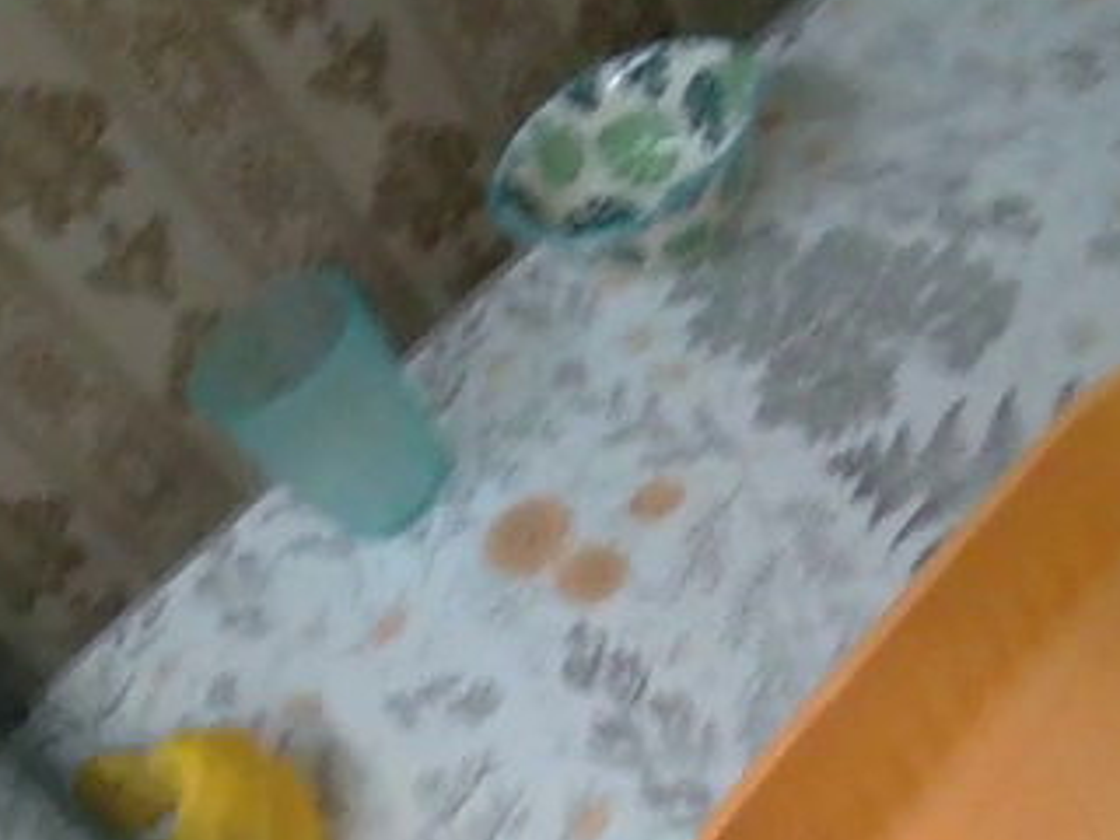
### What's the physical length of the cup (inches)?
4.3

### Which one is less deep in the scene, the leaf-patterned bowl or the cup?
cup

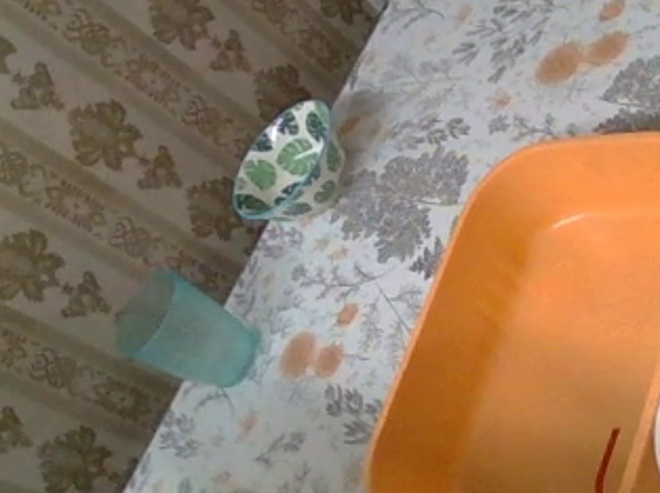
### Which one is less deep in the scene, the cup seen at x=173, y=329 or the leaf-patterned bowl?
cup

